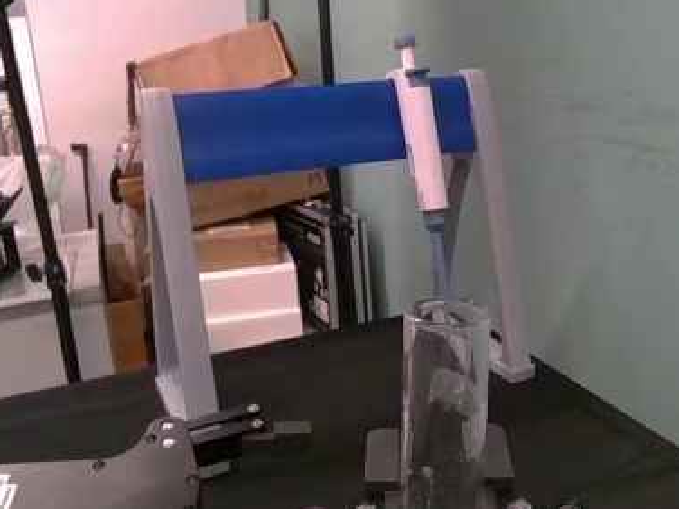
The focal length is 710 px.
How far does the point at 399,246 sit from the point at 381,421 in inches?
41.50

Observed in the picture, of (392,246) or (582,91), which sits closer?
(582,91)

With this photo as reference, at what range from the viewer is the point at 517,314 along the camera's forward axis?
2.112 ft

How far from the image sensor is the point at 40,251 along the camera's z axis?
1314 mm

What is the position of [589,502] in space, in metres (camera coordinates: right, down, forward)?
(0.166, 0.164, 0.471)

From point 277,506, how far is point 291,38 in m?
1.815

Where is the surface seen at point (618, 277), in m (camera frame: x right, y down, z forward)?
(0.385, 0.031, 0.958)

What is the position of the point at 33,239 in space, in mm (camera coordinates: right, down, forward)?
(-550, -30, 1325)

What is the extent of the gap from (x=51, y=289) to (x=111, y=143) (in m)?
1.600

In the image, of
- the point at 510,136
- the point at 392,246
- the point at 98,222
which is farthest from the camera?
the point at 98,222

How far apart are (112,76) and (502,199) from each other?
85.91 inches

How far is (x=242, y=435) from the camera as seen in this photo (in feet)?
1.184

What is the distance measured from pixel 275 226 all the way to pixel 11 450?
1239 millimetres

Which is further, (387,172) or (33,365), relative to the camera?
(387,172)

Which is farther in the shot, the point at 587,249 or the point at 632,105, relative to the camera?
the point at 587,249

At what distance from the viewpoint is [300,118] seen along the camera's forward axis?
22.13 inches

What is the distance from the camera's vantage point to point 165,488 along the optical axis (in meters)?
0.320

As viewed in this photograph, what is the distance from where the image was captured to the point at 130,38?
2.496m

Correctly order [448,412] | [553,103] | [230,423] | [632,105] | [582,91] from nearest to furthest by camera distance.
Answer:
[448,412], [230,423], [632,105], [582,91], [553,103]

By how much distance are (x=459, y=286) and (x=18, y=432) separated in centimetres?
88.9

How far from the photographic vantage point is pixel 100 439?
0.601 meters

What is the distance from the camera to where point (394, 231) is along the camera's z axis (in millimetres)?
1654

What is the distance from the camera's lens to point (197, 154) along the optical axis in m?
0.532
